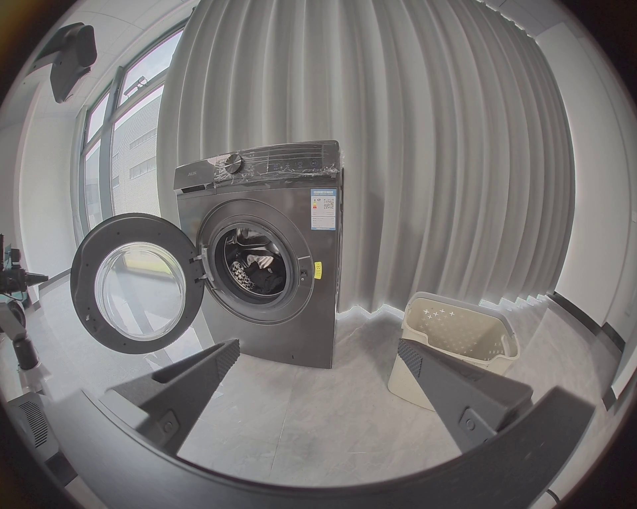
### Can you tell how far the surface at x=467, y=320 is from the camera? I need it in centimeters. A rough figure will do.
50

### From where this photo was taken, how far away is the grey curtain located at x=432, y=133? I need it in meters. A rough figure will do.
0.64

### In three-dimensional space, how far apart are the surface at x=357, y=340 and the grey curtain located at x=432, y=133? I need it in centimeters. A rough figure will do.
112

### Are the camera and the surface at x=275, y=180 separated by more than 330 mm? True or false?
True

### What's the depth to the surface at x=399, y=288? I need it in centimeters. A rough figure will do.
99

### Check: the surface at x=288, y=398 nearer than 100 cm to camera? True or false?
True

